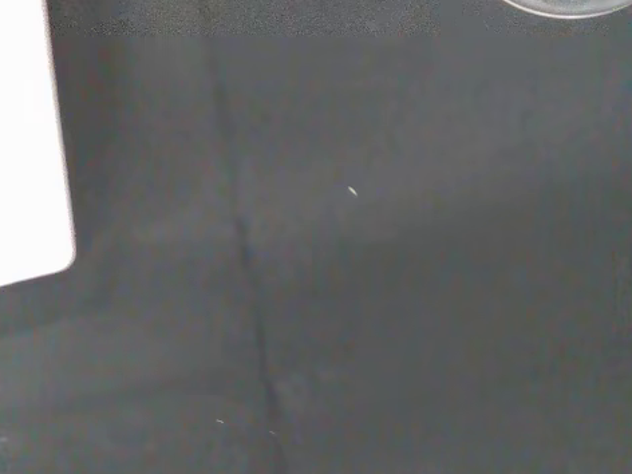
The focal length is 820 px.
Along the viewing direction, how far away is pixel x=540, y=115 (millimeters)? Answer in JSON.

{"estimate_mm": 320}

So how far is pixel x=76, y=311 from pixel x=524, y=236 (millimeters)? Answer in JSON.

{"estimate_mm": 175}

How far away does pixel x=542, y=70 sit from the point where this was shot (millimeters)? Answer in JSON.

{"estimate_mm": 325}

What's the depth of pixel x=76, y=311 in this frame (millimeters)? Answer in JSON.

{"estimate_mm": 326}

